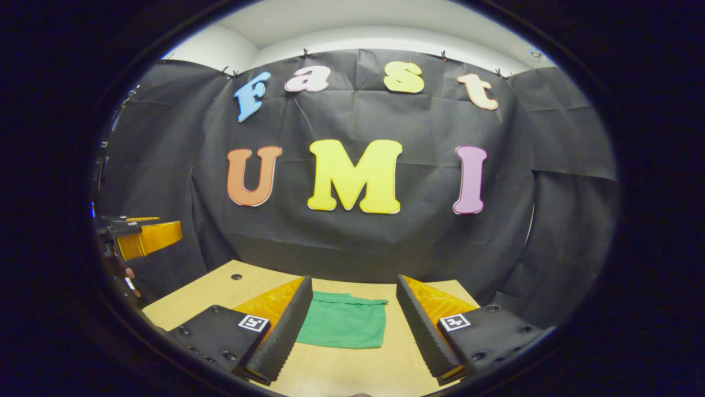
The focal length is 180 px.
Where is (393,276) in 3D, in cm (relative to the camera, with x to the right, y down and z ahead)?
(16.9, 34.9, 67.1)

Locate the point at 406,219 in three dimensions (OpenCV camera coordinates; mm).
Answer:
(200, 70, 638)

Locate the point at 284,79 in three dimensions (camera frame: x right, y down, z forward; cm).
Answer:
(-34.8, -71.2, 62.8)

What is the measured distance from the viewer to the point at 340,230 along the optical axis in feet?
2.152

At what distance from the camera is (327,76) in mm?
652

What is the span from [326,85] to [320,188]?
1.867 ft

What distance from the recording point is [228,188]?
663mm

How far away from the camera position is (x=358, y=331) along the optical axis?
379 mm

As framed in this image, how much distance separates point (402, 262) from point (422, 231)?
0.528 feet

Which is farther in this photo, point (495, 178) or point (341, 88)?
point (341, 88)

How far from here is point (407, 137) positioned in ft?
2.077

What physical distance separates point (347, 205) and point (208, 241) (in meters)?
0.762

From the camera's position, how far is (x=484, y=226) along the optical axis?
61.5 centimetres

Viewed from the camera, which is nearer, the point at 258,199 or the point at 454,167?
the point at 454,167

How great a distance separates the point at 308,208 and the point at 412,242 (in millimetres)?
429

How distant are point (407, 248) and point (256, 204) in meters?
0.653

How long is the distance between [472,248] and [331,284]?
0.640 m

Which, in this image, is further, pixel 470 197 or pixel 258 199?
pixel 258 199

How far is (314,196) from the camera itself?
0.661m

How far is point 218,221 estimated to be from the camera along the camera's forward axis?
669mm

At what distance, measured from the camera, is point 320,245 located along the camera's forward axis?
666mm
